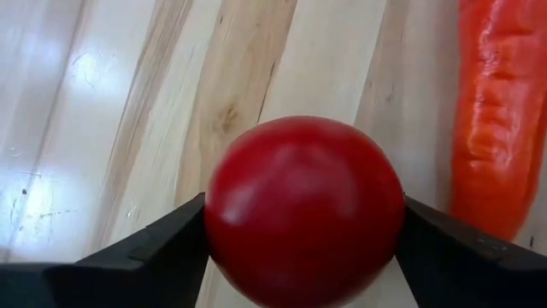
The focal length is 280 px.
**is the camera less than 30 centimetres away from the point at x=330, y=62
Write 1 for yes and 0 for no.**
1

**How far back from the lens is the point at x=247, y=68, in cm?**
The point at x=247, y=68 is at a depth of 14.5 centimetres.

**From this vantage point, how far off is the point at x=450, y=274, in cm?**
Looking through the camera, the point at x=450, y=274 is about 7.0 centimetres away.

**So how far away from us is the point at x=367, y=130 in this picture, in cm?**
The z-distance from the camera to the point at x=367, y=130 is 12.8 centimetres.

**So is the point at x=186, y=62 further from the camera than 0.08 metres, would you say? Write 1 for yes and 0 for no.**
1

